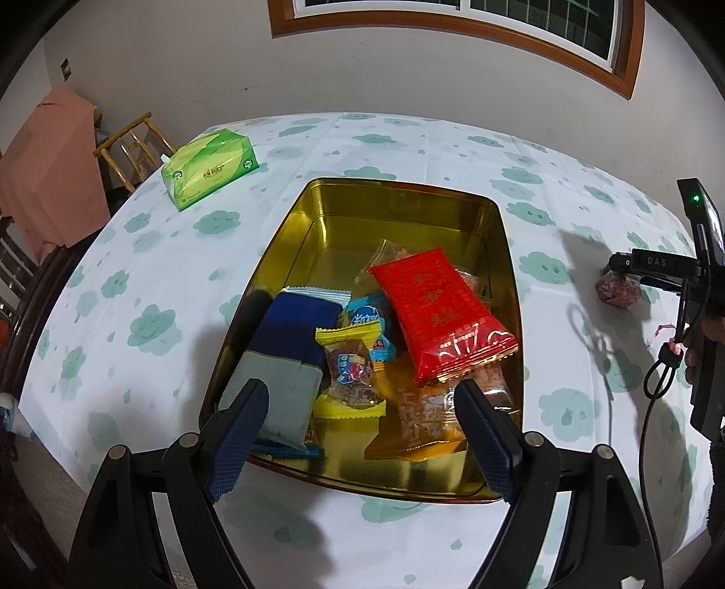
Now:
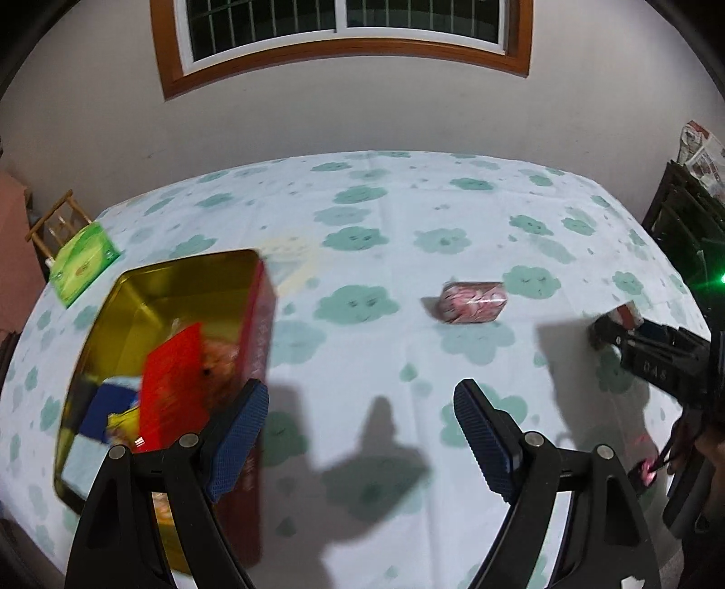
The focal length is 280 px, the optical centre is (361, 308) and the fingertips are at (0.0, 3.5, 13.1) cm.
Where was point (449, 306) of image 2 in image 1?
[610, 288]
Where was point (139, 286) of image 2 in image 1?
[325, 197]
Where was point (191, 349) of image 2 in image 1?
[451, 271]
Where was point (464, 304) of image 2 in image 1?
[620, 289]
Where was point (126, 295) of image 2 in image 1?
[311, 202]
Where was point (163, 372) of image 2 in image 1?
[425, 288]
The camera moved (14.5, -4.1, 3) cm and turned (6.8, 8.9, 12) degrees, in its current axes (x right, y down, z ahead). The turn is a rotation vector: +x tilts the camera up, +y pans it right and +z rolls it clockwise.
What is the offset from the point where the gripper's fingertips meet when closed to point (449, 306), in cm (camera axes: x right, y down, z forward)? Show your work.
In image 1: (610, 288)
Lens distortion: too large to triangulate
Estimated depth ≈ 20.7 cm
Right of the camera ≈ 6.7 cm
Down from the camera ≈ -0.1 cm
Offset = (right, down, depth) − fingertips = (6.7, -0.1, 20.7) − (0.0, 3.5, 13.1) = (6.7, -3.6, 7.6) cm
Between the fingers? no
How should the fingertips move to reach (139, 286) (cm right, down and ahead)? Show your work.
In image 1: (325, 197)
Lens distortion: too large to triangulate
Estimated depth ≈ 22.5 cm
Right of the camera ≈ -23.3 cm
Down from the camera ≈ -2.3 cm
Offset = (right, down, depth) − fingertips = (-23.3, -2.3, 22.5) − (0.0, 3.5, 13.1) = (-23.3, -5.8, 9.4) cm
Between the fingers? no
